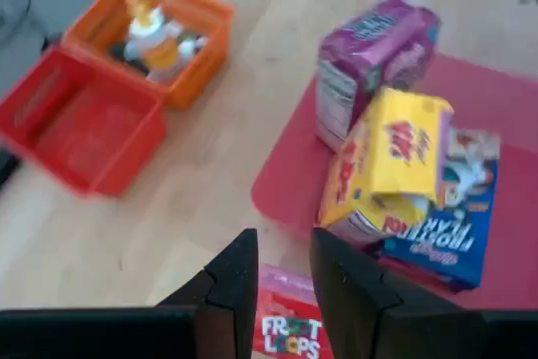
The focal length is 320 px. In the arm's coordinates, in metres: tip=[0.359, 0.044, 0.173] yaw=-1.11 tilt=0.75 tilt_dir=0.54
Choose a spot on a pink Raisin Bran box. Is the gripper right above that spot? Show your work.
Pink Raisin Bran box: pixel (376, 51)
Spot straight below the gripper: (281, 266)
Gap right in the picture ≈ 0.063 m
Gap up in the picture ≈ 0.129 m
Picture right, in the arm's axes = (cos(yaw), sin(yaw)) = (cos(-1.11), sin(-1.11)) = (0.445, -0.896)
Picture up, in the arm's axes = (-sin(yaw), cos(yaw)) = (0.896, 0.445)
Move = gap right × picture right + gap up × picture up = 0.063 × (0.445, -0.896) + 0.129 × (0.896, 0.445) = (0.144, 0.001) m
Target = tip + move = (0.359, 0.044) + (0.144, 0.001) = (0.503, 0.045) m
Length of the move = √(0.144² + 0.001²) = 0.144 m
Lined up (within 0.02 m)? 0.144 ≥ 0.02, so no
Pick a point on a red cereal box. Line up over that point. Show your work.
Red cereal box: pixel (290, 334)
Spot straight below the gripper: (281, 266)
Gap right in the picture ≈ 0.003 m
Gap up in the picture ≈ -0.032 m
Picture right, in the arm's axes = (cos(yaw), sin(yaw)) = (cos(-1.11), sin(-1.11)) = (0.445, -0.896)
Picture up, in the arm's axes = (-sin(yaw), cos(yaw)) = (0.896, 0.445)
Move = gap right × picture right + gap up × picture up = 0.003 × (0.445, -0.896) + (-0.032) × (0.896, 0.445) = (-0.027, -0.017) m
Target = tip + move = (0.359, 0.044) + (-0.027, -0.017) = (0.332, 0.027) m
Length of the move = √((-0.027)² + (-0.017)²) = 0.032 m
Lined up already (within 0.02 m)? 0.032 ≥ 0.02, so no
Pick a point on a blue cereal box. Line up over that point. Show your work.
Blue cereal box: pixel (440, 244)
Spot straight below the gripper: (281, 266)
Gap right in the picture ≈ 0.116 m
Gap up in the picture ≈ 0.024 m
Picture right, in the arm's axes = (cos(yaw), sin(yaw)) = (cos(-1.11), sin(-1.11)) = (0.445, -0.896)
Picture up, in the arm's axes = (-sin(yaw), cos(yaw)) = (0.896, 0.445)
Move = gap right × picture right + gap up × picture up = 0.116 × (0.445, -0.896) + 0.024 × (0.896, 0.445) = (0.073, -0.093) m
Target = tip + move = (0.359, 0.044) + (0.073, -0.093) = (0.432, -0.049) m
Length of the move = √(0.073² + (-0.093)²) = 0.118 m
Lined up already (within 0.02 m)? 0.118 ≥ 0.02, so no
